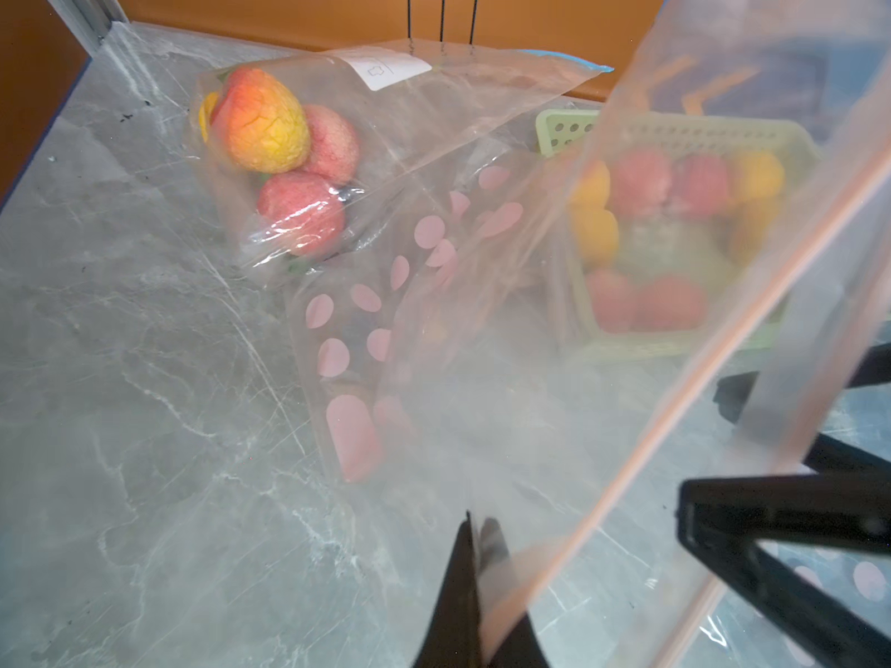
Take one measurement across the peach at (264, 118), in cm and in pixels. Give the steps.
True size ≈ 5.8 cm
Edge pixels: (224, 145), (296, 99)
Size in the image = √((296 - 224)² + (145 - 99)²) = 85 px
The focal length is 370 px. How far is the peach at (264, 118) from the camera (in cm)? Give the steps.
Depth = focal length · true size / size in the image = 370 · 5.8 / 85 = 25.2 cm
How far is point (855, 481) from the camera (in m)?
0.068
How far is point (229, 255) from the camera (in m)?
0.326
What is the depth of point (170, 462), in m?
0.263
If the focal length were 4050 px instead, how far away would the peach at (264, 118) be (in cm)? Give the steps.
Depth = focal length · true size / size in the image = 4050 · 5.8 / 85 = 276.4 cm
